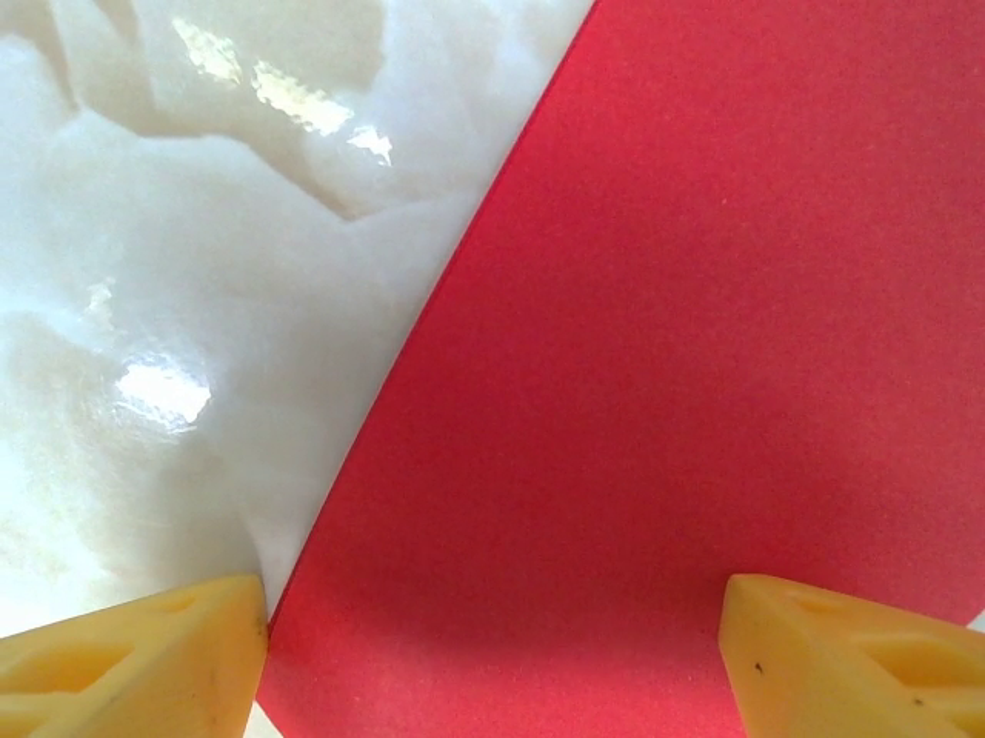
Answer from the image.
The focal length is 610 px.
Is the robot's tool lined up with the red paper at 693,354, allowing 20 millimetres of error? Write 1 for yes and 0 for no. 0
